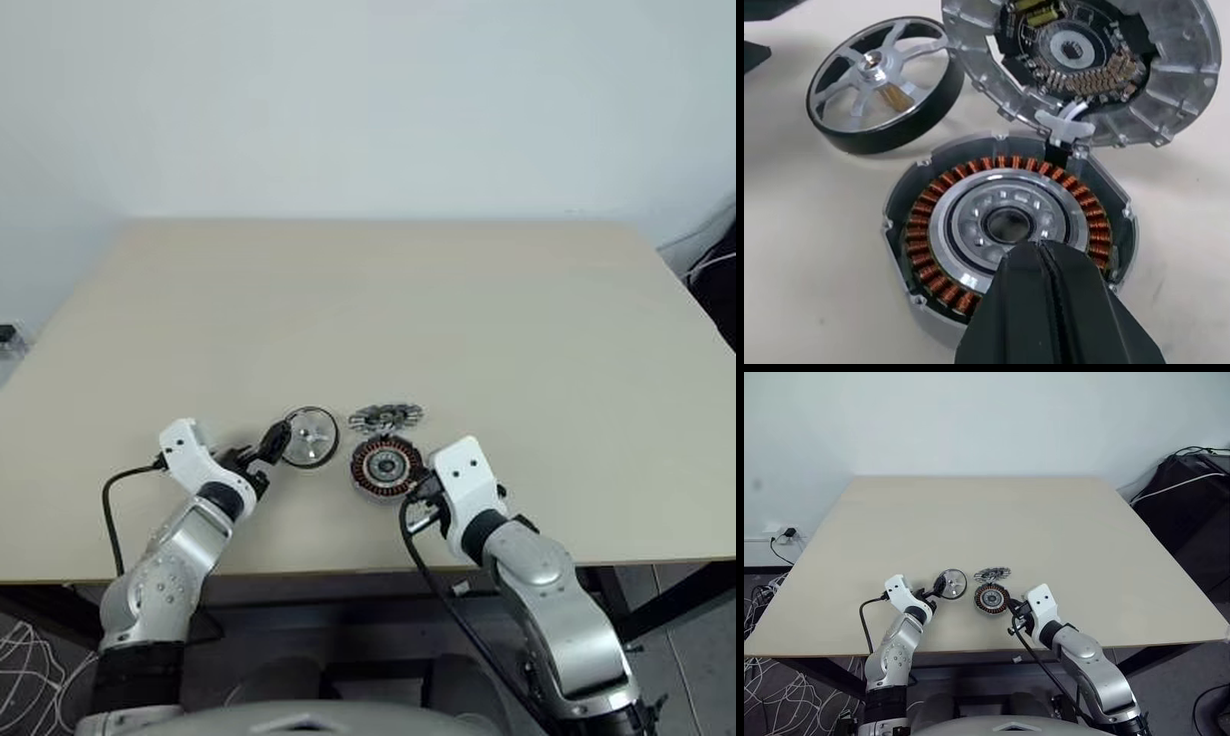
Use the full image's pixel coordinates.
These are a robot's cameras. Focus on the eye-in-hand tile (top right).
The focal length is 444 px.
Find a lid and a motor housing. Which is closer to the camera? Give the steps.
Lid: pixel (1083, 35), depth ≈ 14.0 cm
Motor housing: pixel (1008, 225), depth ≈ 17.4 cm
Compare the depths: 14.0 < 17.4
Closer: lid
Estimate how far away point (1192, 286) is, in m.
0.175
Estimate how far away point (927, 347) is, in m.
0.165
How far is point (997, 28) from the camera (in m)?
0.150
